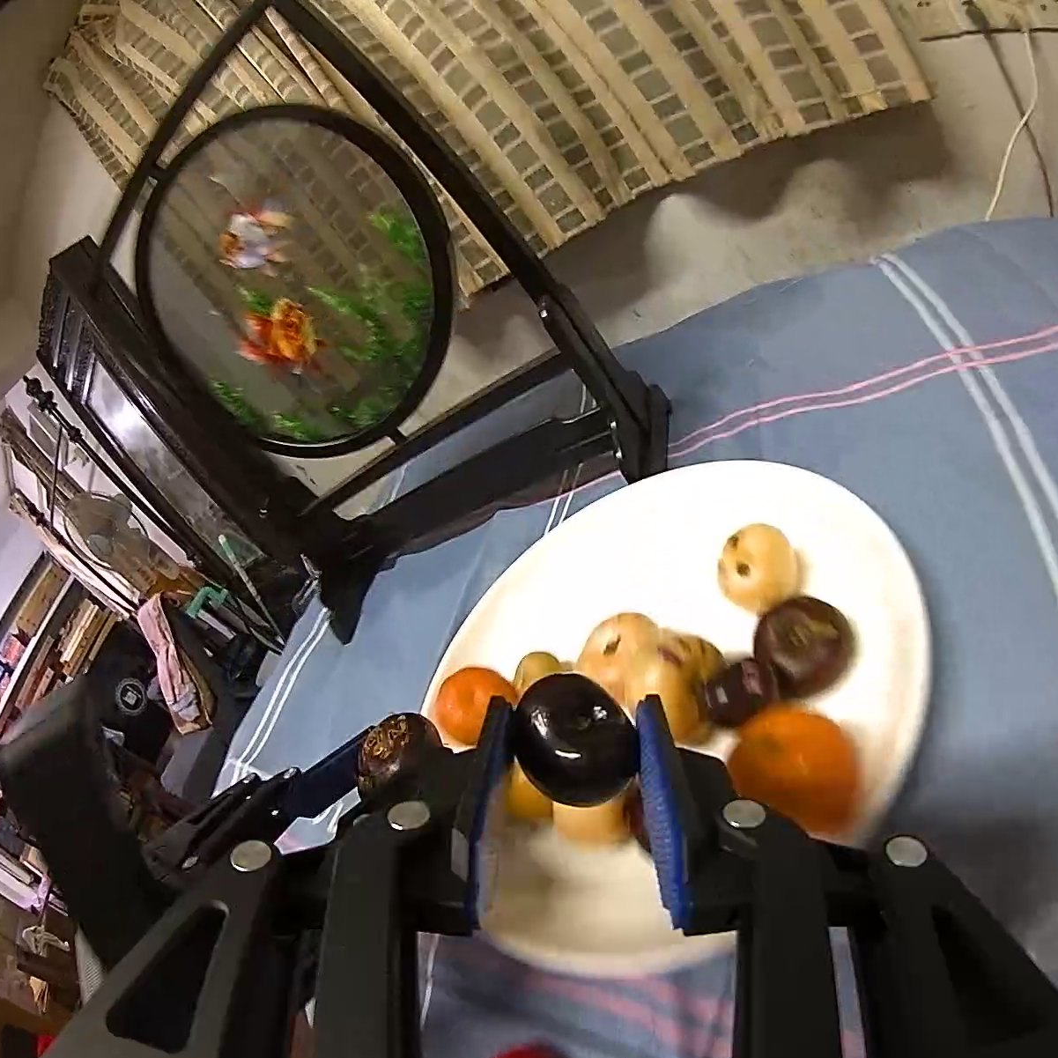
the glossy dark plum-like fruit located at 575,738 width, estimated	1.2 inches
